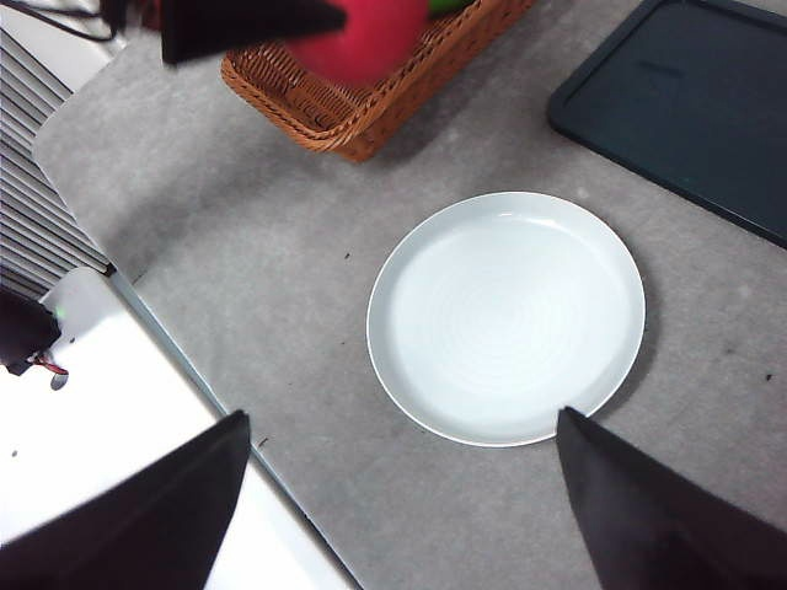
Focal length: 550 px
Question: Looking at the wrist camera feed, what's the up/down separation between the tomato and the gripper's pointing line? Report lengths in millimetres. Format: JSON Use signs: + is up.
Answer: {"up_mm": 91}

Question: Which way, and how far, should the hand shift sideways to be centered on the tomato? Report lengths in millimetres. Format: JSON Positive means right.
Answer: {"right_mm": -17}

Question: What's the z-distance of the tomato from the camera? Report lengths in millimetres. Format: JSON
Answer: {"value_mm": 285}

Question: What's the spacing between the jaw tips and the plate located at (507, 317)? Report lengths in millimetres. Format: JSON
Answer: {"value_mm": 271}

